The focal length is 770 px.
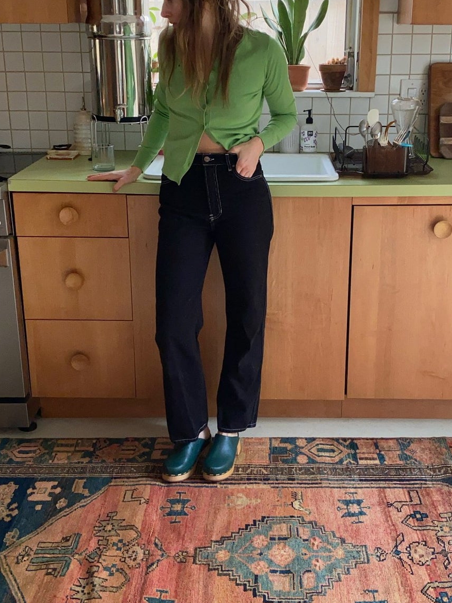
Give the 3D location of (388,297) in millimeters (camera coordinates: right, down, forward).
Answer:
(524, -13, 2449)

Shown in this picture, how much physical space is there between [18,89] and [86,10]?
418 millimetres

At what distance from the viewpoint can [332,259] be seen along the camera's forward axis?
241cm

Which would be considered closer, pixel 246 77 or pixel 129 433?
pixel 246 77

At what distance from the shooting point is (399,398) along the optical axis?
103 inches

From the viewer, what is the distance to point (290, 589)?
1896mm

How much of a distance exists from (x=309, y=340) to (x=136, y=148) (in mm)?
1003

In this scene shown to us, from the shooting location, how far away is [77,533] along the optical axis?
211cm

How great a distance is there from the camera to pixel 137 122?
8.59 ft

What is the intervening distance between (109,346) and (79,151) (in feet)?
2.34

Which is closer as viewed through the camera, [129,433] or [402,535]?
[402,535]

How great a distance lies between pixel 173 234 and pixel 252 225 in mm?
227

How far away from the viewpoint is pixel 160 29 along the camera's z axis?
2.84 meters

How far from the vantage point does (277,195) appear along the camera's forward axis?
2.32 metres

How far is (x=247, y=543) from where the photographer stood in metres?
2.06

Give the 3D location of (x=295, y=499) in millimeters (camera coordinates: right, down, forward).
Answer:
(204, 574, 2232)

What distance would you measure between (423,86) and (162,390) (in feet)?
4.78

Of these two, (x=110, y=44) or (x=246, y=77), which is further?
(x=110, y=44)

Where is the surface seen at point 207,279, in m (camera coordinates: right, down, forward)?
(-0.06, -0.07, 2.44)

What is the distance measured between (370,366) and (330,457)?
1.09 ft

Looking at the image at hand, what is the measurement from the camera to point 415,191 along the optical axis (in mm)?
2316
